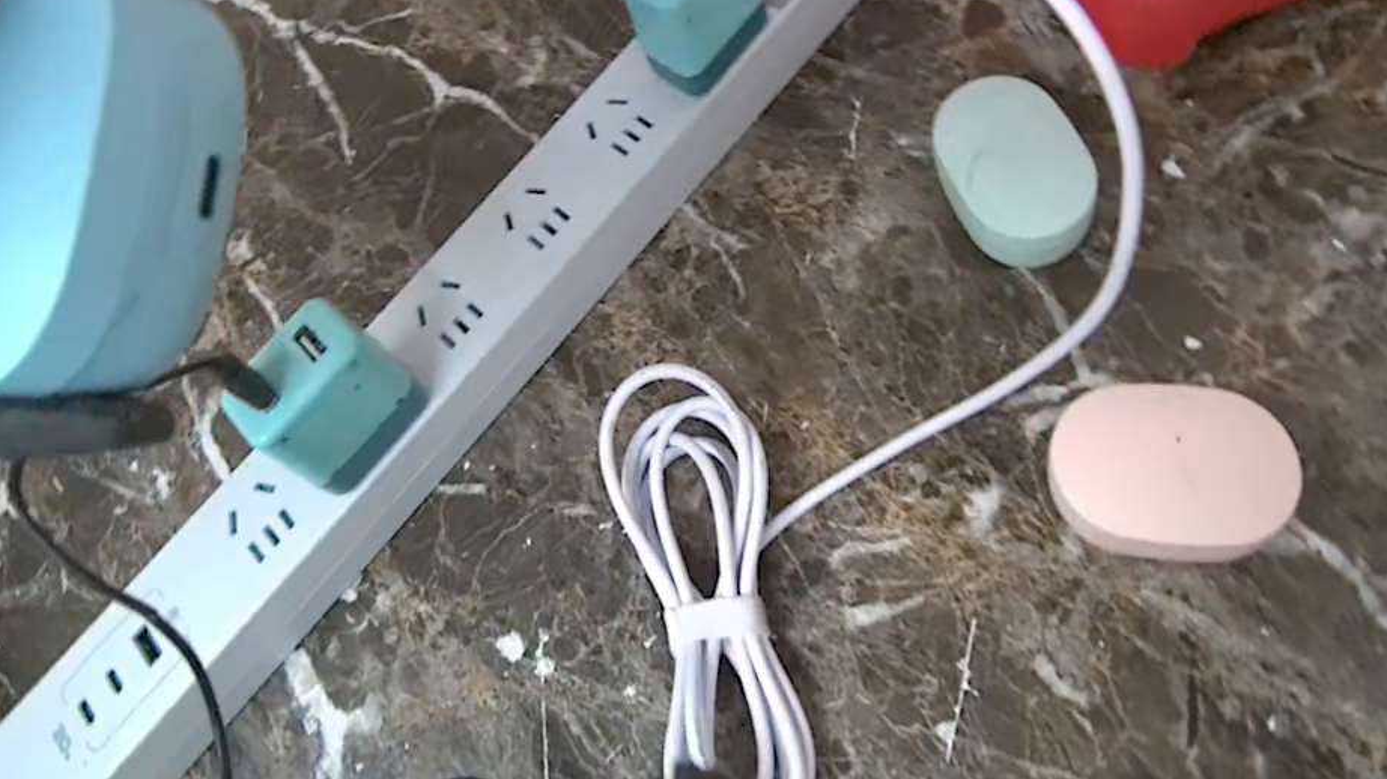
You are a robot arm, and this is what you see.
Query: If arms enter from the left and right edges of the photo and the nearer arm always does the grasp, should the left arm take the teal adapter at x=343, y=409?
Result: yes
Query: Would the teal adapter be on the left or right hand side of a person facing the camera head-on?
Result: right
